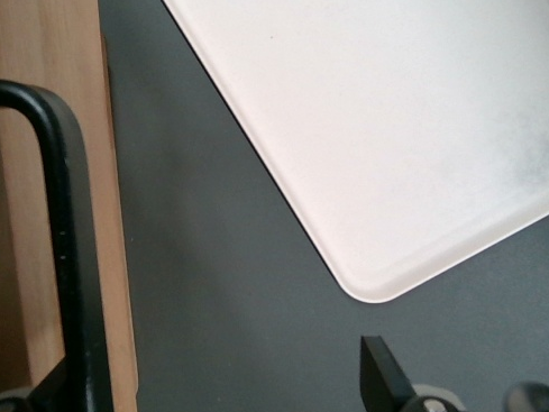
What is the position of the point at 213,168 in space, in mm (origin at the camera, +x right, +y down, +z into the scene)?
(-54, -33, 379)

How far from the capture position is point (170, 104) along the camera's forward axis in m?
0.372

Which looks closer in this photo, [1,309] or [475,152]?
[1,309]

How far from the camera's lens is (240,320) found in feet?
1.323

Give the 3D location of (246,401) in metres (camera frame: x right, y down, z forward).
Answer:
(-0.027, 0.188, 0.418)

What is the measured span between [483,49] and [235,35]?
0.203 metres

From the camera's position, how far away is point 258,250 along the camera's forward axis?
0.390 metres

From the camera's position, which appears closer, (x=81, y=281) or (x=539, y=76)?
(x=81, y=281)

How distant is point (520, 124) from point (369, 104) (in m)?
0.123

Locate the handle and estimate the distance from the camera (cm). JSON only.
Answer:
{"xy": [65, 207], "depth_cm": 11.2}

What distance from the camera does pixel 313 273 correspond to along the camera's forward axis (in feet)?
1.285

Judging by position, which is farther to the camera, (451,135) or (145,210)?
(145,210)

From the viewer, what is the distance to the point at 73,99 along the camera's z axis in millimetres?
204

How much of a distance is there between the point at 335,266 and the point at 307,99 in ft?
0.485

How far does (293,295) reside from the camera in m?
0.396

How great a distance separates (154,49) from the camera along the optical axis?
364mm

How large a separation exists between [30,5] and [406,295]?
1.147 feet

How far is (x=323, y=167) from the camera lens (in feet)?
1.225
